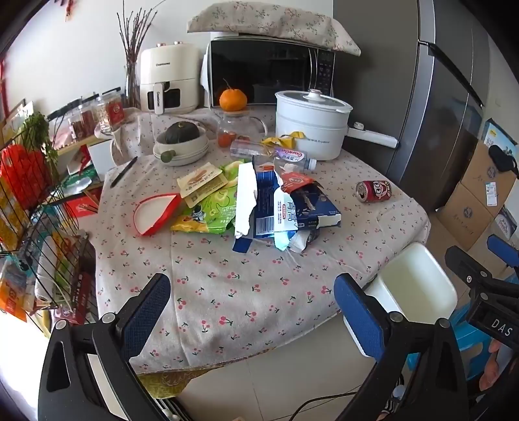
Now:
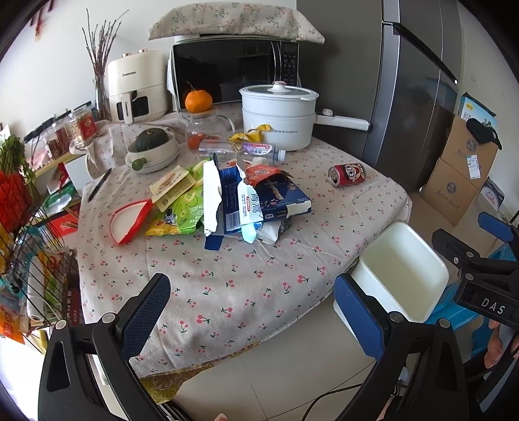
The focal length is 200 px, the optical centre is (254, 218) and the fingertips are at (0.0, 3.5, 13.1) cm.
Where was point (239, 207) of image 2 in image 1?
[273, 213]
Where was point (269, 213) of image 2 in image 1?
[301, 222]
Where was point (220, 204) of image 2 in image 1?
[254, 208]
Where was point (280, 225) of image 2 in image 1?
[308, 235]
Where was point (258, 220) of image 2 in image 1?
[292, 229]
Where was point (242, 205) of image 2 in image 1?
[277, 212]
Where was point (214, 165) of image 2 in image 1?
[252, 168]
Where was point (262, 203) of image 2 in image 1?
[296, 212]
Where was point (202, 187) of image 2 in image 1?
[235, 188]
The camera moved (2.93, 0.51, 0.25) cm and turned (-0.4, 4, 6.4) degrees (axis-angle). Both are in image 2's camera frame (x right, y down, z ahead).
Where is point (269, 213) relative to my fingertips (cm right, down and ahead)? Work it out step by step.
Same point in image 1: (301, 222)
Lens distortion: small
Corrected for the turn = (301, 222) rotated by (0.4, -4, -6.4) degrees = (287, 216)
Parallax in x = 287 − 269 = 18 px
Pixels from centre = 287 − 254 = 33 px
Depth = (focal length × move right − pixels from centre × move ahead) / parallax = (200 × 2.93 − 33 × 0.25) / 18 = (586 − 8.25) / 18 = 577.75 / 18 = 32.1 cm
Right of the camera = (x − centre x) × depth / focal length = (269 − 254) × 32.1 / 200 = 2.4 cm
Down from the camera = (y − centre y) × depth / focal length = (213 − 218) × 32.1 / 200 = -0.8 cm
Offset = (right, down, depth) − fingertips = (2.4, -0.8, 32.1) − (0.0, 3.5, 13.1) = (2.4, -4.3, 19.0) cm
Between the fingers? no
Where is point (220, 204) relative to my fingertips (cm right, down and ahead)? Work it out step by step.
Same point in image 1: (254, 208)
Lens distortion: small
Corrected for the turn = (254, 208) rotated by (0.4, -4, -6.4) degrees = (239, 207)
Parallax in x = 239 − 220 = 19 px
Pixels from centre = 239 − 254 = -15 px
Depth = (focal length × move right − pixels from centre × move ahead) / parallax = (200 × 2.93 − (-15) × 0.25) / 19 = (586 − (-3.75)) / 19 = 589.75 / 19 = 31.0 cm
Right of the camera = (x − centre x) × depth / focal length = (220 − 254) × 31.0 / 200 = -5.3 cm
Down from the camera = (y − centre y) × depth / focal length = (204 − 218) × 31.0 / 200 = -2.2 cm
Offset = (right, down, depth) − fingertips = (-5.3, -2.2, 31.0) − (0.0, 3.5, 13.1) = (-5.3, -5.7, 17.9) cm
Between the fingers? no
